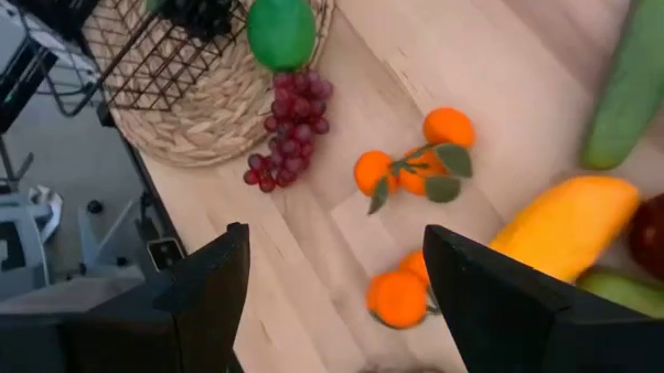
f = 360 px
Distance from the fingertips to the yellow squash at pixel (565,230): 8.8in.
